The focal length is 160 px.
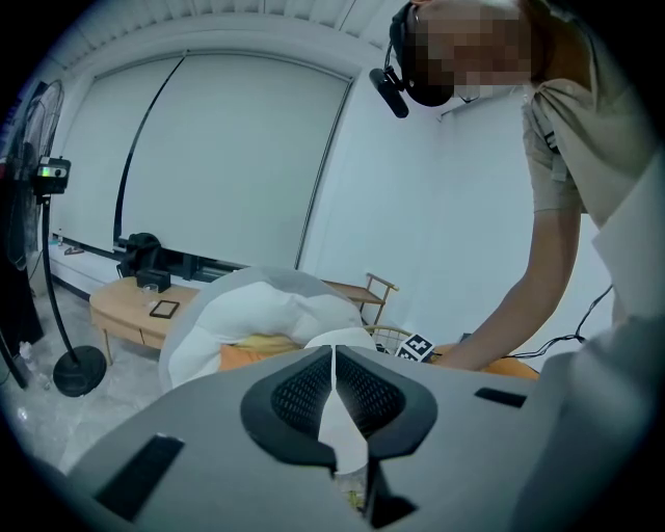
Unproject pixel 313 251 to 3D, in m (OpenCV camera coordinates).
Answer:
(-0.141, -0.097, 1.096)

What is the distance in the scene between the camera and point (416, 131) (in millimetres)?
1108

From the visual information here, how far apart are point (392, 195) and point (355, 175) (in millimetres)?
354

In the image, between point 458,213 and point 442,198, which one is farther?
point 442,198

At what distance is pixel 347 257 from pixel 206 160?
4.346 feet

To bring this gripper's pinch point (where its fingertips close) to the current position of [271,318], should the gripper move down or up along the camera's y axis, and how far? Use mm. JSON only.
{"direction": "down", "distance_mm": 110}

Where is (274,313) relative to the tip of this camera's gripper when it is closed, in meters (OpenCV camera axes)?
(-0.188, 0.093, 0.344)

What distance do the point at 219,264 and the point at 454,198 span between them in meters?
2.172

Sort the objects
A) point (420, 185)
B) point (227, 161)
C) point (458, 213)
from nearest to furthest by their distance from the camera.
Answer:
1. point (227, 161)
2. point (458, 213)
3. point (420, 185)

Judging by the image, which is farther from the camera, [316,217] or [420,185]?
[420,185]

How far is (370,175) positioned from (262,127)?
92.8 centimetres

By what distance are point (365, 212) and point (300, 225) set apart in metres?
0.508

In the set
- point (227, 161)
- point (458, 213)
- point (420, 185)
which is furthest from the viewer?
point (420, 185)

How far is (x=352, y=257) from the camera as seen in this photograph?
1199mm

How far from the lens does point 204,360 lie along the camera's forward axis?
1.187 ft

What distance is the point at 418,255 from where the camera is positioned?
4.587 feet

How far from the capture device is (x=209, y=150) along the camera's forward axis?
2.710 feet

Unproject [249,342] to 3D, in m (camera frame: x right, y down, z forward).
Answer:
(-0.276, 0.255, 0.453)

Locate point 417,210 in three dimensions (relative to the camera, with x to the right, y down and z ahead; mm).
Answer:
(764, -505, 1283)

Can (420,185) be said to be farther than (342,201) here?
Yes

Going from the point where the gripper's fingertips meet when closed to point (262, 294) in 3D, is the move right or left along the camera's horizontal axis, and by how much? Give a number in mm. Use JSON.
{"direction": "left", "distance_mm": 223}

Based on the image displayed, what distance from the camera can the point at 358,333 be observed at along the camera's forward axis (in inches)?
18.07

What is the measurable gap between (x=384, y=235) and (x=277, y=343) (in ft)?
3.604

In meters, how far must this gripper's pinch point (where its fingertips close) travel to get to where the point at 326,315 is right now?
0.429

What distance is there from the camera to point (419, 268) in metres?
1.418

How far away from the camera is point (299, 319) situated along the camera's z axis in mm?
513

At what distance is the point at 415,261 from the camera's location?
4.599ft
